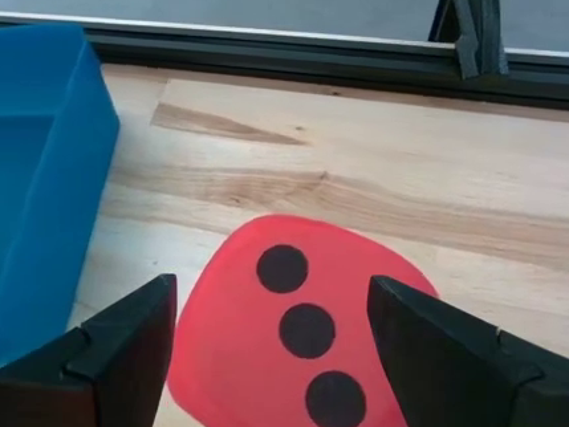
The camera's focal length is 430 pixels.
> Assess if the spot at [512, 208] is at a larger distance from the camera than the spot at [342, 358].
yep
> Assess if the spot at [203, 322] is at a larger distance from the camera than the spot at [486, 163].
nope
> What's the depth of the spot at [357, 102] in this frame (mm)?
roughly 274 millimeters
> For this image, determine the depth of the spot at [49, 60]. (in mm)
roughly 245 millimeters
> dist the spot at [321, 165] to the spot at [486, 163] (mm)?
roughly 88 millimeters
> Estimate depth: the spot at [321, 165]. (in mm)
roughly 256 millimeters
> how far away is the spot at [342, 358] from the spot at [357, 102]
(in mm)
roughly 182 millimeters
